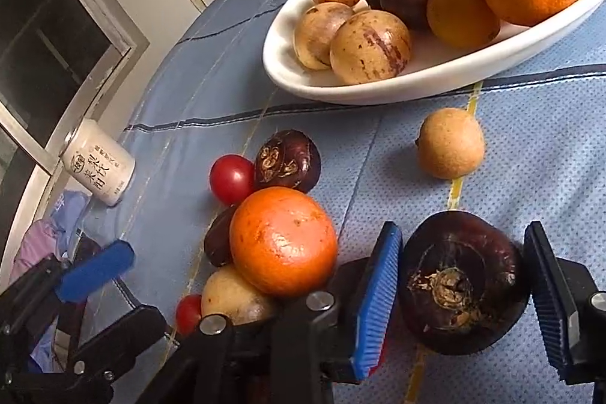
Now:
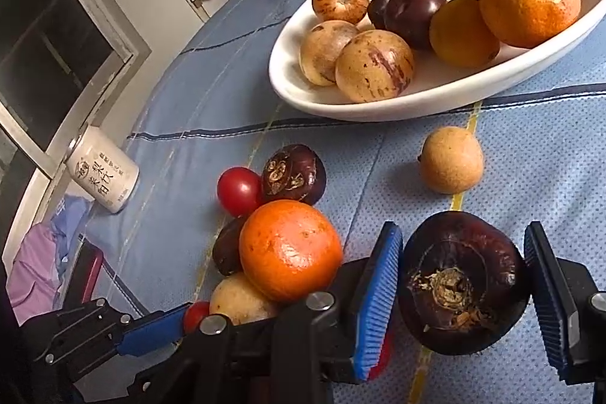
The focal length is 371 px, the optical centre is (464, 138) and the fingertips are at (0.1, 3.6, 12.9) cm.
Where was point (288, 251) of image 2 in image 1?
[279, 241]
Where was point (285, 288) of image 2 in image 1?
[277, 281]
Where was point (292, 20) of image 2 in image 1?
[287, 5]
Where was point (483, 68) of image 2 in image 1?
[482, 47]
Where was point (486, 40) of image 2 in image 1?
[486, 19]
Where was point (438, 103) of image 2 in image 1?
[436, 84]
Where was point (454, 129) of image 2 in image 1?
[453, 111]
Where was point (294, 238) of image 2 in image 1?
[285, 227]
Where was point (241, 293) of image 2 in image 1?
[233, 285]
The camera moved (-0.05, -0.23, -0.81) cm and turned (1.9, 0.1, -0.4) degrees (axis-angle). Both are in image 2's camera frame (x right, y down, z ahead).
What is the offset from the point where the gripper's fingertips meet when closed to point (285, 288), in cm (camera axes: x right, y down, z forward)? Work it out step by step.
In image 1: (277, 281)
Lens distortion: too large to triangulate
Depth by eye ≈ 12.3 cm
Right of the camera ≈ -6.9 cm
Down from the camera ≈ 5.8 cm
Offset = (right, down, depth) − fingertips = (-6.9, 5.8, 12.3) − (0.1, 3.6, 12.9) = (-7.0, 2.2, -0.6) cm
Between the fingers? no
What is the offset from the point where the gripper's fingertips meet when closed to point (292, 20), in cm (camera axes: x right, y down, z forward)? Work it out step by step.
In image 1: (287, 5)
Lens distortion: too large to triangulate
Depth by eye ≈ 27.2 cm
Right of the camera ≈ -14.2 cm
Down from the camera ≈ -9.7 cm
Offset = (right, down, depth) − fingertips = (-14.2, -9.7, 27.2) − (0.1, 3.6, 12.9) = (-14.3, -13.3, 14.3) cm
Between the fingers? no
